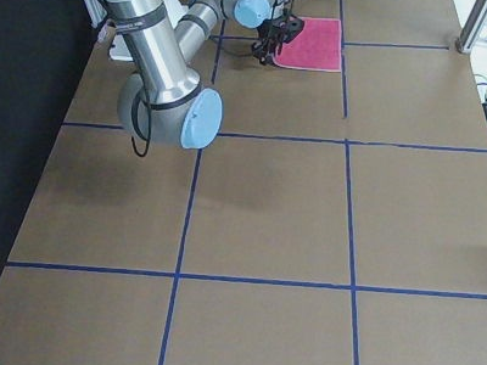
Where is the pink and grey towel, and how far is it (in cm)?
(317, 45), 144.8 cm
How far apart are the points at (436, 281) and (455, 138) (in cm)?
42.8
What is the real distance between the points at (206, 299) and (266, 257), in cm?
16.5
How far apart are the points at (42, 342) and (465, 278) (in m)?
0.937
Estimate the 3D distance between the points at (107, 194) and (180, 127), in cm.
43.1
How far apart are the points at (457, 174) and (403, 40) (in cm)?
51.7
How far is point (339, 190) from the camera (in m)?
1.148
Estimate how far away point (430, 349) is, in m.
0.930
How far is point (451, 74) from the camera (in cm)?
138.6
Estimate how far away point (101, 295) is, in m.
0.994
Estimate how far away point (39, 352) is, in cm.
92.9
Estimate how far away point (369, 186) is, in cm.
115.3
